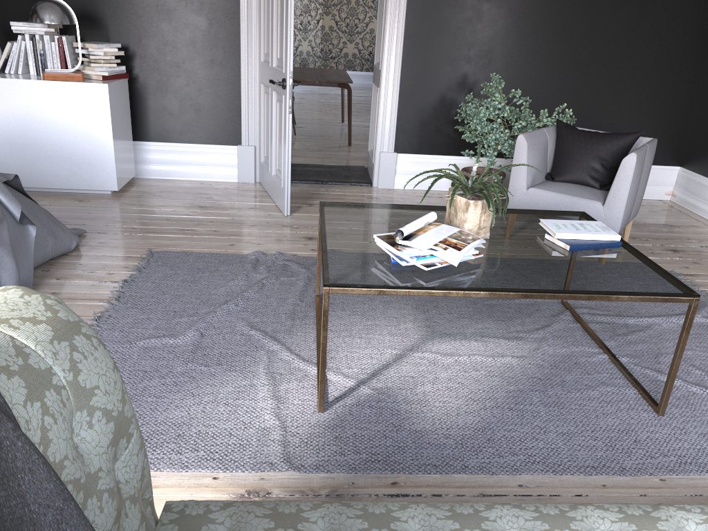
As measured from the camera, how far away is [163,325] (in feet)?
9.96

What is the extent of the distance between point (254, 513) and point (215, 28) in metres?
4.73

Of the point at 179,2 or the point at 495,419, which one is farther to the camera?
the point at 179,2

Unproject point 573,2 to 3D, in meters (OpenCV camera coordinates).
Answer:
(1.89, -2.37, 5.28)

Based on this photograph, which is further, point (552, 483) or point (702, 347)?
point (702, 347)

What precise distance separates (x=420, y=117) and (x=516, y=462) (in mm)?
3960

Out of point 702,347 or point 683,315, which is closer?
point 702,347

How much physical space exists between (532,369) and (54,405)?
7.50ft

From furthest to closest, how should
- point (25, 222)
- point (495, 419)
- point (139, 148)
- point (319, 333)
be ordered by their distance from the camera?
point (139, 148) > point (25, 222) > point (319, 333) > point (495, 419)

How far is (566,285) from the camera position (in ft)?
7.72

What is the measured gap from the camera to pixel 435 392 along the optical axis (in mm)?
2630

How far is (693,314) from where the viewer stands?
2378mm

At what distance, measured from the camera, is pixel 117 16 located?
16.7 feet

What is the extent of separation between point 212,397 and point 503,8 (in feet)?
14.3

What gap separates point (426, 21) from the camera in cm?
526

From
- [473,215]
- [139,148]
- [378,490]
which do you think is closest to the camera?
[378,490]

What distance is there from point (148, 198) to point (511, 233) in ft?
10.6

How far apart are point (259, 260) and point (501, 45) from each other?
308 centimetres

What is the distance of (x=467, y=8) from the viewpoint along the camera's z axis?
5.24 metres

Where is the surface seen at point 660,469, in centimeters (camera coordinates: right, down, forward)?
(113, 70, 225)

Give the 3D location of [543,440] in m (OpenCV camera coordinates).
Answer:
(0.73, 0.63, 2.37)

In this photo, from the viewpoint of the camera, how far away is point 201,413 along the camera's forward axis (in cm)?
239

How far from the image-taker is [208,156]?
557 centimetres
